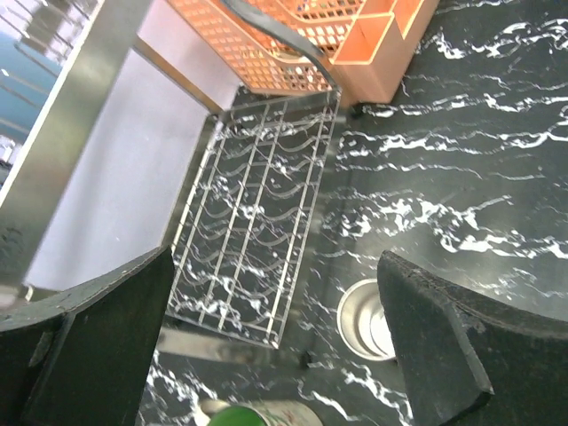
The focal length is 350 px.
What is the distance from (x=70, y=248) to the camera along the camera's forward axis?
1.902 ft

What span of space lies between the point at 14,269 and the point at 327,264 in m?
0.359

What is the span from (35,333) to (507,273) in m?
0.417

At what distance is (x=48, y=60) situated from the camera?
28.5 cm

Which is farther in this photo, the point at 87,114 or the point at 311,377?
the point at 311,377

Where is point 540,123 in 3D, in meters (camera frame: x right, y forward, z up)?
(0.307, 0.401, 0.107)

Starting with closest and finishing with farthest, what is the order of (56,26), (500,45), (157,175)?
(56,26)
(500,45)
(157,175)

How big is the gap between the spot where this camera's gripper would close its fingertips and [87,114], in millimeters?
181

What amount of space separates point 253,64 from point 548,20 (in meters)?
0.433

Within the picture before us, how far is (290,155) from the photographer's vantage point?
1.979ft

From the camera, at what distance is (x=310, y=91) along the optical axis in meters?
0.621

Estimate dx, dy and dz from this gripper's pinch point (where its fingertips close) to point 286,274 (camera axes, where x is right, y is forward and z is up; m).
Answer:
(0.015, 0.367, -0.069)

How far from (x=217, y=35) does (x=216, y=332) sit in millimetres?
494

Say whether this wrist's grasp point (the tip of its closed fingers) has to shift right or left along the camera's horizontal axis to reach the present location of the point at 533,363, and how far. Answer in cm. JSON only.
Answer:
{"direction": "right", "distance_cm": 4.5}

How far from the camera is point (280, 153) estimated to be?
2.032ft

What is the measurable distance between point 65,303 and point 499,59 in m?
0.560

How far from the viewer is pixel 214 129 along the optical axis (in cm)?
67.2

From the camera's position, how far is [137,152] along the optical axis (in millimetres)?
643

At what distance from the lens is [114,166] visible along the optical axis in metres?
0.617

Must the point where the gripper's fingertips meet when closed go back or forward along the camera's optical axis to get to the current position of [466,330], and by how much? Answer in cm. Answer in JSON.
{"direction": "back", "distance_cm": 7.1}

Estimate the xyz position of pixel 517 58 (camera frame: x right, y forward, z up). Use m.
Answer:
(0.312, 0.446, 0.204)

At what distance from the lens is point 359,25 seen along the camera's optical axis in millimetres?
519

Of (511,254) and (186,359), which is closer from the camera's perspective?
(511,254)

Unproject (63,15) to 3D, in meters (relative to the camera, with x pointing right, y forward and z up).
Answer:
(-0.275, 0.442, 0.257)

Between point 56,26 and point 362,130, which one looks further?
point 362,130

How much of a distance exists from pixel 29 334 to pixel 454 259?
0.418 metres

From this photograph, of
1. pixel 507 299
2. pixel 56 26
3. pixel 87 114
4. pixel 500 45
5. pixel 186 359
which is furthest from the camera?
pixel 186 359
